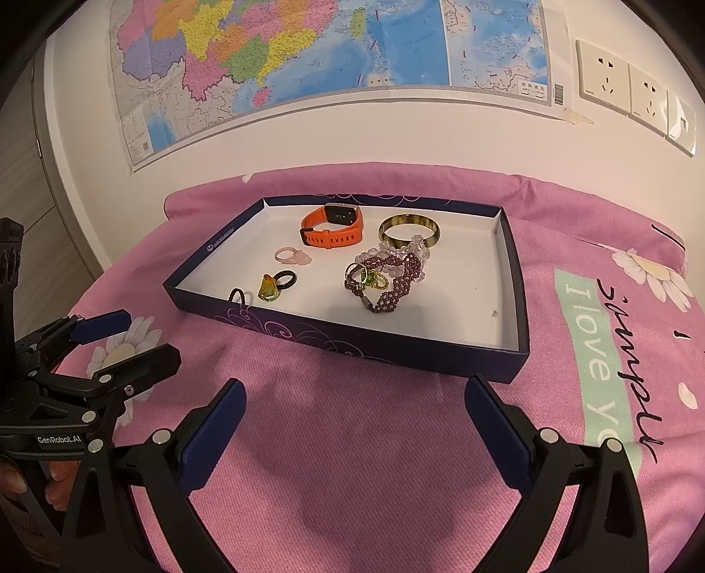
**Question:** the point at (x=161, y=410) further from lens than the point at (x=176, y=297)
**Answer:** No

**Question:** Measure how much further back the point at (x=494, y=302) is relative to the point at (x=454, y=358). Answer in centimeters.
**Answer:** The gap is 5.0 centimeters.

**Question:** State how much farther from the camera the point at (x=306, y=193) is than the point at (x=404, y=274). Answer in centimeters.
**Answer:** Roughly 18.6 centimeters.

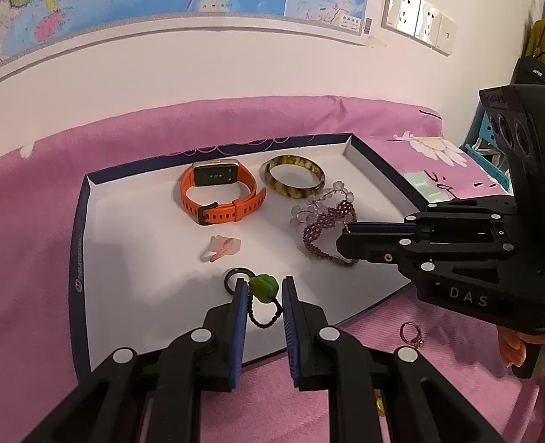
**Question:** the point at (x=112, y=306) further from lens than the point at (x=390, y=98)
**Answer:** No

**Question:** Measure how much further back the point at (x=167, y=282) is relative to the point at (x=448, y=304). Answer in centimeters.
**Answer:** The gap is 6.2 centimeters.

